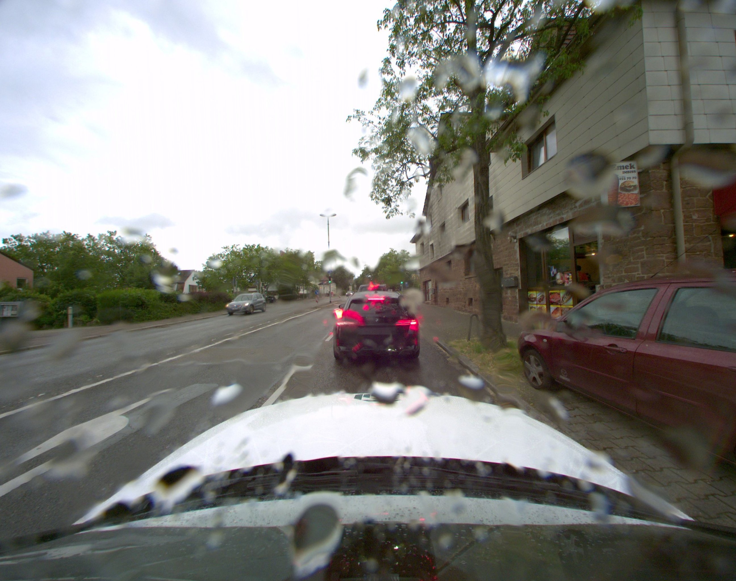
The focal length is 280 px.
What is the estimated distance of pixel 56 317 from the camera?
1620cm

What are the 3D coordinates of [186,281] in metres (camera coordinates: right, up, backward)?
(-43.11, 1.73, -63.78)

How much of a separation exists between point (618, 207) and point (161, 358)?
1035 cm

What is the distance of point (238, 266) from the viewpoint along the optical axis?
56.8 metres

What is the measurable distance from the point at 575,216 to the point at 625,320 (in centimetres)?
582

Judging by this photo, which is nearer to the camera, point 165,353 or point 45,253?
point 165,353

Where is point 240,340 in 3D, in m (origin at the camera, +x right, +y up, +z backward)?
(-4.19, -1.61, -8.70)

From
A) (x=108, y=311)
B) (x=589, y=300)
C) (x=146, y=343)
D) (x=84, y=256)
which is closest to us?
(x=589, y=300)

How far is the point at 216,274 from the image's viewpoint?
5435 centimetres

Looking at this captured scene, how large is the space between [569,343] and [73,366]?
30.9 feet

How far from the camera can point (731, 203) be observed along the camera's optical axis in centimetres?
501

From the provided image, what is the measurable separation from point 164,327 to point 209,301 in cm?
1015

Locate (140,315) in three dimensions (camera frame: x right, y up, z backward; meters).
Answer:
(-14.60, -1.66, -17.24)

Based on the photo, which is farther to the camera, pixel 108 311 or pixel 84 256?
pixel 84 256

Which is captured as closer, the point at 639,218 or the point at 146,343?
the point at 639,218

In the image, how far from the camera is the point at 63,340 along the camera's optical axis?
1083 centimetres

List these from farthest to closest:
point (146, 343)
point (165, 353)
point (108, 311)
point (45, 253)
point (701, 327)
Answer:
point (45, 253), point (108, 311), point (146, 343), point (165, 353), point (701, 327)

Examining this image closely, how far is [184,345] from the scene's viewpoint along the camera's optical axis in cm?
797

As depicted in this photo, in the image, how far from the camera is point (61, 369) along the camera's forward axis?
594 centimetres

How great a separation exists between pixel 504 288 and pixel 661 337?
8.92m

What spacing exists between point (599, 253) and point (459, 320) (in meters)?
6.05

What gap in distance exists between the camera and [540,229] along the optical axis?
336 inches

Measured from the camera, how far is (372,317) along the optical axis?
540 centimetres
